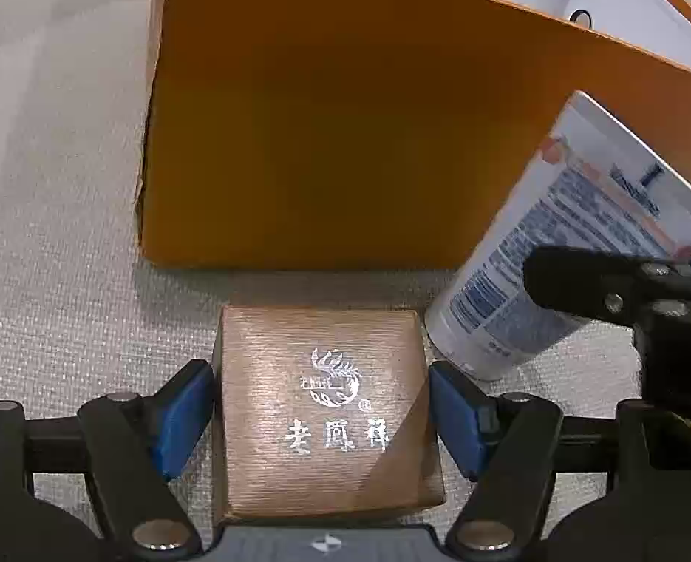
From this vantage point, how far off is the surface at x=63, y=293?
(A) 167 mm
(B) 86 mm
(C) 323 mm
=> A
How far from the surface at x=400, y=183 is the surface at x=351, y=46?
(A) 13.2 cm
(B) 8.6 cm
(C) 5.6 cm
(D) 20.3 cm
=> C
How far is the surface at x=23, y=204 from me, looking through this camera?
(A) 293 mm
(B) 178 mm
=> B
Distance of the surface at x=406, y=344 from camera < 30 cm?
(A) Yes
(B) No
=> A
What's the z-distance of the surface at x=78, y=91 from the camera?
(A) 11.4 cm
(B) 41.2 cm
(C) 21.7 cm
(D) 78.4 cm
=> C
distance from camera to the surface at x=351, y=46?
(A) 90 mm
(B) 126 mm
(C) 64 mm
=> B
